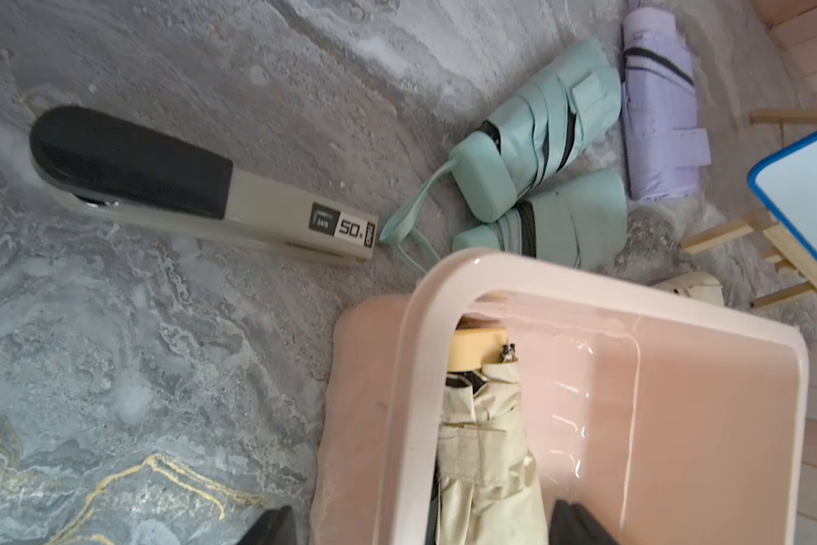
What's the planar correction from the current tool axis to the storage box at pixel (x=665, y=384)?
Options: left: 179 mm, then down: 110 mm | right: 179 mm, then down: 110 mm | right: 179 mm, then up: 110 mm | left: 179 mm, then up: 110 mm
right: 179 mm, then down: 110 mm

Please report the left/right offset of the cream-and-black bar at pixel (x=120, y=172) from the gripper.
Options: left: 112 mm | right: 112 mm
left: 112 mm

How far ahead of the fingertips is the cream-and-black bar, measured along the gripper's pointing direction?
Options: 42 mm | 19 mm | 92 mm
92 mm

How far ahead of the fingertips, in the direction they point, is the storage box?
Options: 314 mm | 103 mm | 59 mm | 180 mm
180 mm

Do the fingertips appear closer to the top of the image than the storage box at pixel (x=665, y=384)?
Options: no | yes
no

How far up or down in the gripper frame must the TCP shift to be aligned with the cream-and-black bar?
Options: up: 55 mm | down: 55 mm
up: 55 mm

